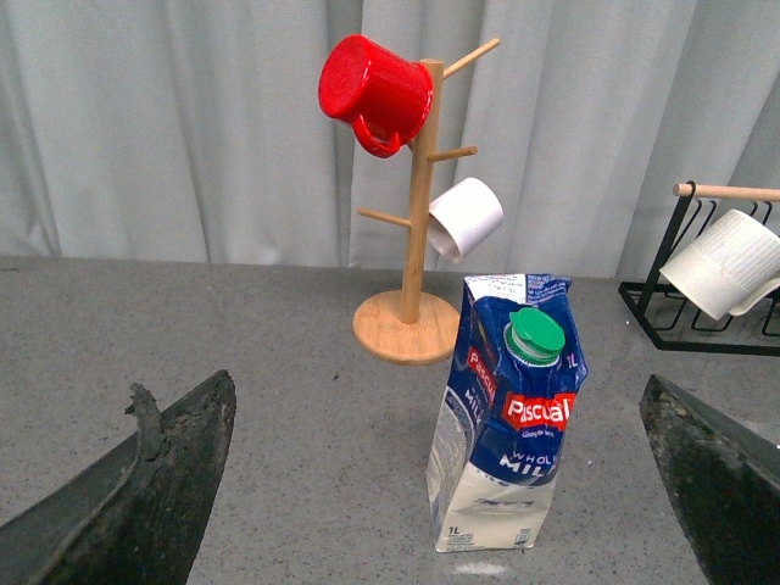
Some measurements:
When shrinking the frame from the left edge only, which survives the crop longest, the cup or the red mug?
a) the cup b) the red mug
a
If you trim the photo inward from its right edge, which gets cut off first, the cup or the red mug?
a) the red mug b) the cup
b
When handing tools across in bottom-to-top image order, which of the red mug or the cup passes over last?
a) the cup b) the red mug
b
